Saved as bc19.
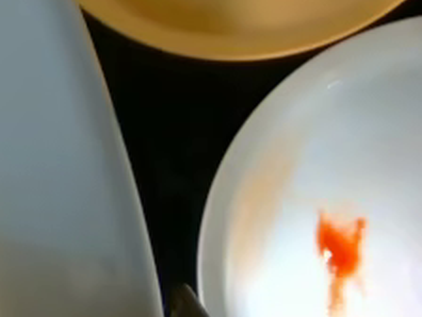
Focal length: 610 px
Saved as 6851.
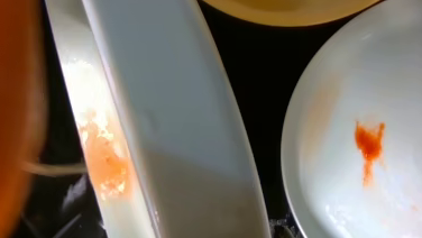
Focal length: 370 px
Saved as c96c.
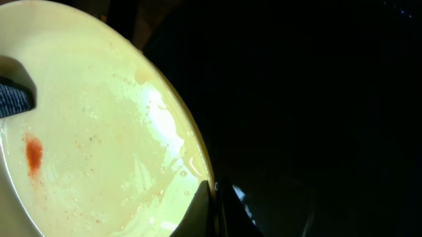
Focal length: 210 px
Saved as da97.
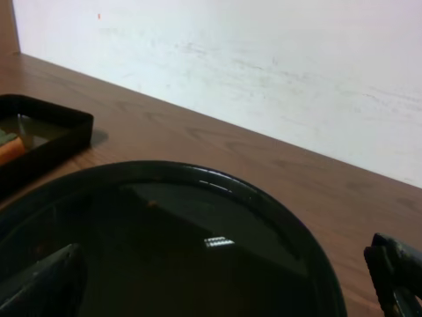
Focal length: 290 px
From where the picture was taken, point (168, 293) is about 0.271m away.
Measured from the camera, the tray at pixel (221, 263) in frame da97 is 0.311m away.
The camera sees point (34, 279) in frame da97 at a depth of 0.074m.
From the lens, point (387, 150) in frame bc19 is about 0.247m away.
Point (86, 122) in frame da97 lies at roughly 0.464m from the camera.
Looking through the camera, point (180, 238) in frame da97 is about 0.334m away.
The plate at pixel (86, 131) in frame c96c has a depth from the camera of 0.129m.
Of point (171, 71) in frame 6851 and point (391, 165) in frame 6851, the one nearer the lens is point (171, 71) in frame 6851.
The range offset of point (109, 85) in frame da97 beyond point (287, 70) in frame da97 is 0.206m.
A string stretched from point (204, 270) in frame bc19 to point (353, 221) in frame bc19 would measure 0.060m.
